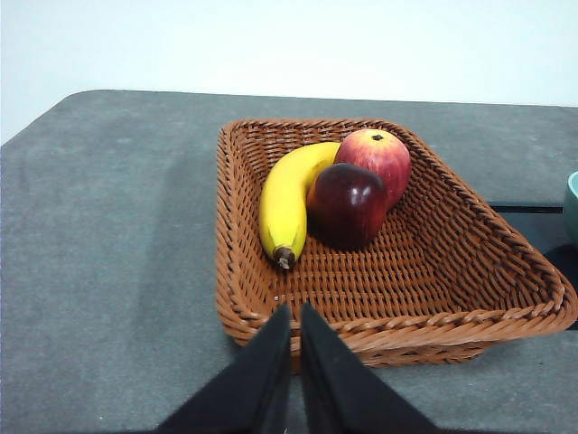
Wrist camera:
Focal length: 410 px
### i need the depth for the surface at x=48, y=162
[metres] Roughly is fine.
I'd say 0.46 m.

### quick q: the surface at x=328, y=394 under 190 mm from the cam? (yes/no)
Yes.

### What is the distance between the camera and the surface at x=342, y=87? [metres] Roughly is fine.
Roughly 0.74 m.

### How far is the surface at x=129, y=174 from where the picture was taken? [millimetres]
Maybe 445 mm.

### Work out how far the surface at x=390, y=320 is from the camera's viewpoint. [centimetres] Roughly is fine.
20 cm from the camera.

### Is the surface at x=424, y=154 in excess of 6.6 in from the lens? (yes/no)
Yes.

